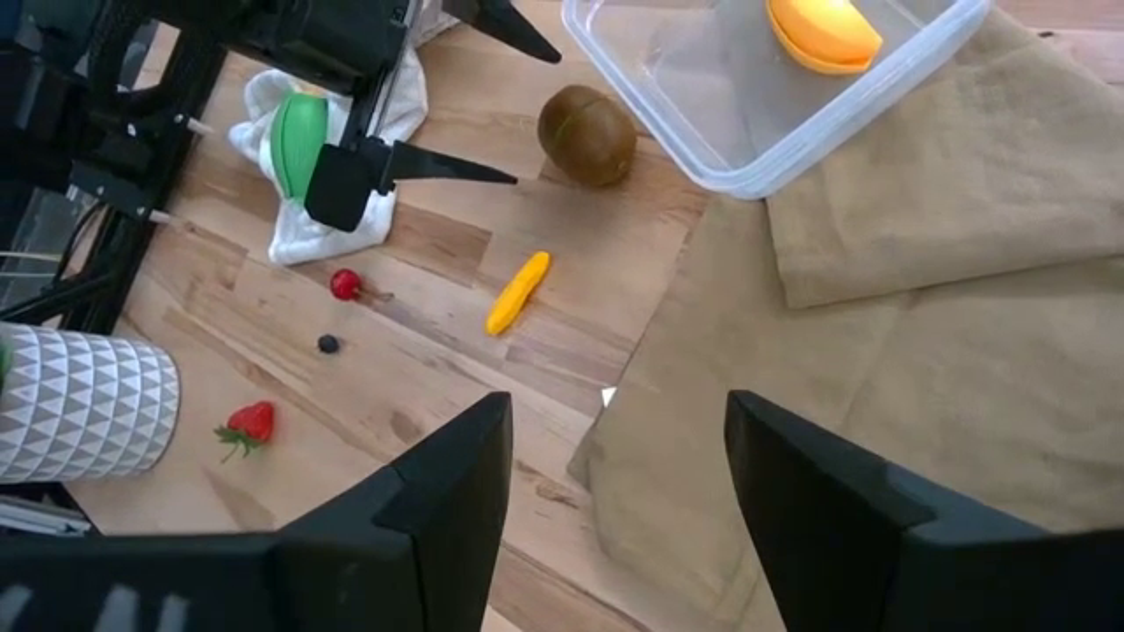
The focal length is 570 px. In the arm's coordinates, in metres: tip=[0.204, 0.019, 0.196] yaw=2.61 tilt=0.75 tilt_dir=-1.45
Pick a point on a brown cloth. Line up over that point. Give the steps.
Brown cloth: at (961, 374)
Where the gripper would land: (799, 433)
Offset right in the image ~ 0.073 m
Offset up in the image ~ 0.027 m
Image right, in the arm's axes = (cos(yaw), sin(yaw)) = (cos(2.61), sin(2.61)) = (-0.862, 0.507)
Image up, in the arm's axes = (-sin(yaw), cos(yaw)) = (-0.507, -0.862)
Move = offset right * image right + offset up * image up = 0.073 * (-0.862, 0.507) + 0.027 * (-0.507, -0.862) = (-0.077, 0.014) m
Goal = tip + move = (0.204, 0.019) + (-0.077, 0.014) = (0.127, 0.033) m
Length of the move = sqrt((-0.077)**2 + 0.014**2) = 0.078 m
Already lined up (within 0.02 m)? 0.078 >= 0.02, so no
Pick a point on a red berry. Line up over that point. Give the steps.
Red berry: at (345, 283)
Where the gripper would land: (799, 433)
Offset right in the image ~ -0.321 m
Offset up in the image ~ 0.115 m
Image right, in the arm's axes = (cos(yaw), sin(yaw)) = (cos(2.61), sin(2.61)) = (-0.862, 0.507)
Image up, in the arm's axes = (-sin(yaw), cos(yaw)) = (-0.507, -0.862)
Move = offset right * image right + offset up * image up = -0.321 * (-0.862, 0.507) + 0.115 * (-0.507, -0.862) = (0.218, -0.262) m
Goal = tip + move = (0.204, 0.019) + (0.218, -0.262) = (0.422, -0.243) m
Length of the move = sqrt(0.218**2 + (-0.262)**2) = 0.341 m
Already lined up (within 0.02 m)? 0.341 >= 0.02, so no
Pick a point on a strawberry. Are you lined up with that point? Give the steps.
Strawberry: at (248, 430)
Where the gripper would land: (799, 433)
Offset right in the image ~ -0.409 m
Offset up in the image ~ 0.002 m
Image right, in the arm's axes = (cos(yaw), sin(yaw)) = (cos(2.61), sin(2.61)) = (-0.862, 0.507)
Image up, in the arm's axes = (-sin(yaw), cos(yaw)) = (-0.507, -0.862)
Move = offset right * image right + offset up * image up = -0.409 * (-0.862, 0.507) + 0.002 * (-0.507, -0.862) = (0.352, -0.209) m
Goal = tip + move = (0.204, 0.019) + (0.352, -0.209) = (0.556, -0.190) m
Length of the move = sqrt(0.352**2 + (-0.209)**2) = 0.409 m
Lined up (within 0.02 m)? 0.409 >= 0.02, so no
